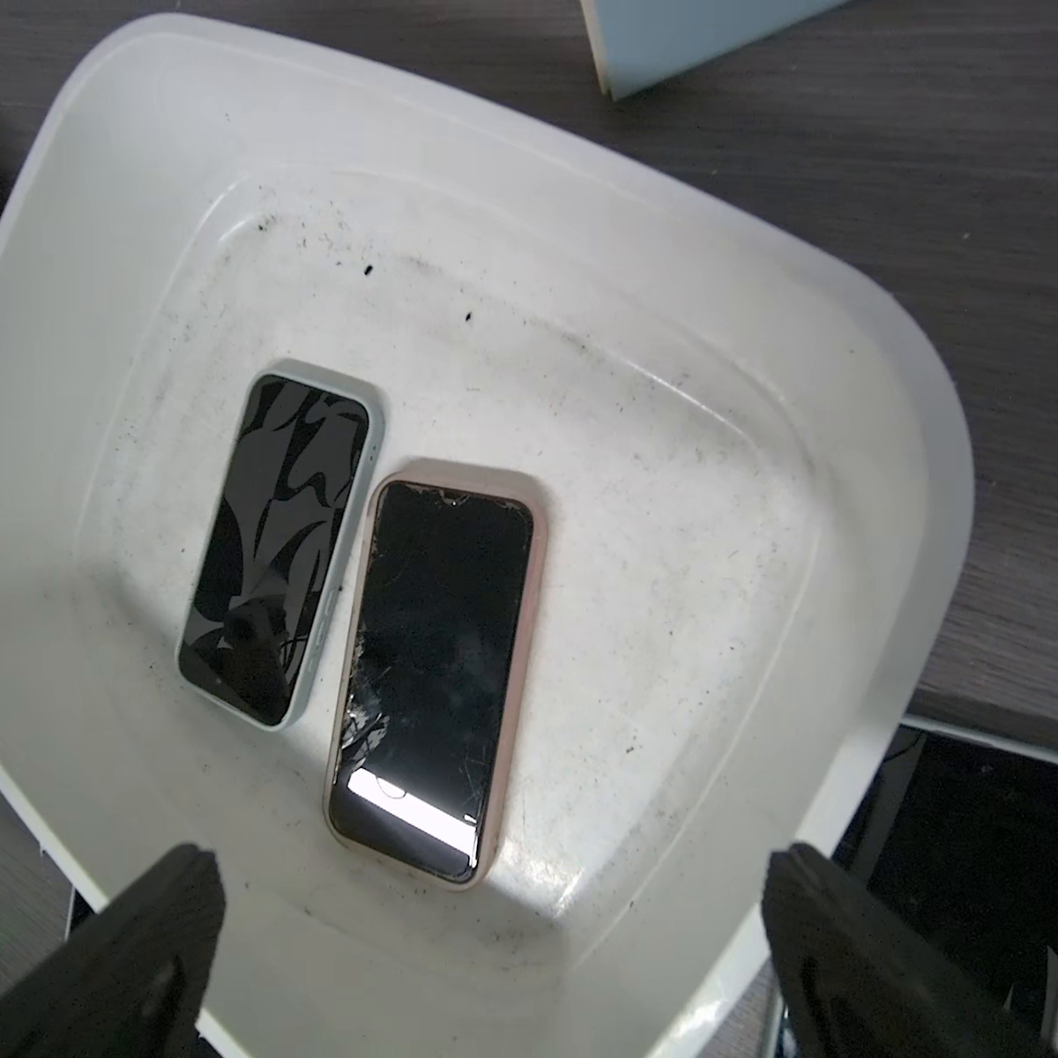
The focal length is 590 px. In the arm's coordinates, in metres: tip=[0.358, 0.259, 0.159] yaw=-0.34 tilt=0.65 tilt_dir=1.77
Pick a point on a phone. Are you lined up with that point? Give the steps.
Phone: at (448, 592)
Where the gripper would land if it went straight down: (650, 707)
Gap right in the picture ~ -0.079 m
Gap up in the picture ~ 0.039 m
Picture right, in the arm's axes = (cos(yaw), sin(yaw)) = (cos(-0.34), sin(-0.34)) = (0.943, -0.333)
Picture up, in the arm's axes = (-sin(yaw), cos(yaw)) = (0.333, 0.943)
Move = gap right * picture right + gap up * picture up = -0.079 * (0.943, -0.333) + 0.039 * (0.333, 0.943) = (-0.062, 0.063) m
Goal = tip + move = (0.358, 0.259) + (-0.062, 0.063) = (0.296, 0.322) m
Length of the move = sqrt((-0.062)**2 + 0.063**2) = 0.088 m
Lined up (within 0.02 m)? 0.088 >= 0.02, so no
